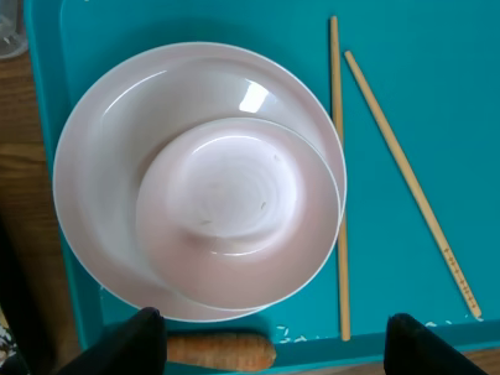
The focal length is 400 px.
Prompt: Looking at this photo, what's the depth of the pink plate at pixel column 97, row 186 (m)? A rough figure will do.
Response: 0.26 m

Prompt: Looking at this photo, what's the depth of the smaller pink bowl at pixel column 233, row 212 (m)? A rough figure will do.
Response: 0.28 m

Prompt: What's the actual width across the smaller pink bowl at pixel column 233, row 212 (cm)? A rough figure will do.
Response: 12 cm

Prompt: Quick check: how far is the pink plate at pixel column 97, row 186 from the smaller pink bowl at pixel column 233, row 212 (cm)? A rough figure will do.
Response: 9 cm

